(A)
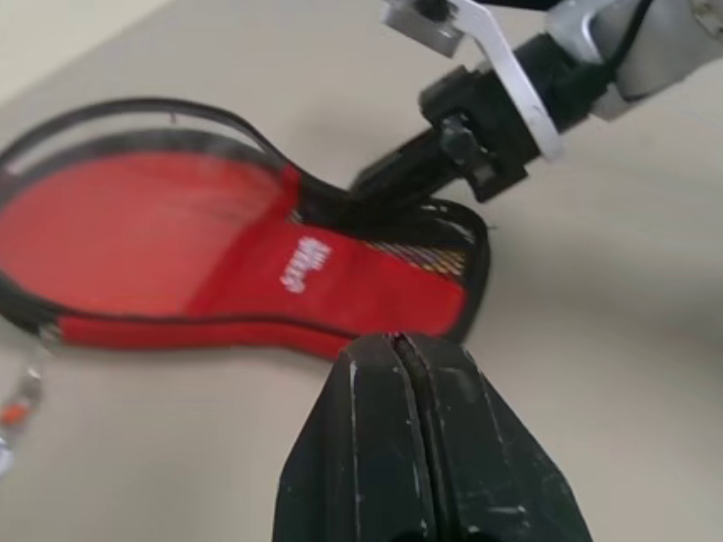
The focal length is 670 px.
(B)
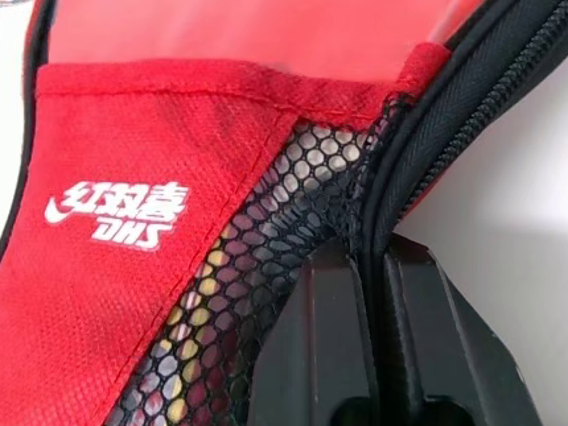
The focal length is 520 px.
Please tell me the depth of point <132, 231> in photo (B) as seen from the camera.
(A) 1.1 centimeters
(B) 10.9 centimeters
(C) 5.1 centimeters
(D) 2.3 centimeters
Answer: (B) 10.9 centimeters
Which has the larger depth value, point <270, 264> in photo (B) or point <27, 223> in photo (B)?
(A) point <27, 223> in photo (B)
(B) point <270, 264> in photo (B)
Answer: (A) point <27, 223> in photo (B)
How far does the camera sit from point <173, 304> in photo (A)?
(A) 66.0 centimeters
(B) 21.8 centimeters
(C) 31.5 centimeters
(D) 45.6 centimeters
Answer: (C) 31.5 centimeters
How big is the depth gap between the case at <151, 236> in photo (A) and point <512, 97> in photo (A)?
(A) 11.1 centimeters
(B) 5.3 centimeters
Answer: (B) 5.3 centimeters
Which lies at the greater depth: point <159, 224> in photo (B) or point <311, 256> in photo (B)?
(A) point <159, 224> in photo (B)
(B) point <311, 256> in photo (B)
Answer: (A) point <159, 224> in photo (B)
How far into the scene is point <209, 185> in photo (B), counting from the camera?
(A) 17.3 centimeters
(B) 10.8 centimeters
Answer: (B) 10.8 centimeters
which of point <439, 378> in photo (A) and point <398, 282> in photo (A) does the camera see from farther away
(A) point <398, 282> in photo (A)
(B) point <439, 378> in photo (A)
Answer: (A) point <398, 282> in photo (A)
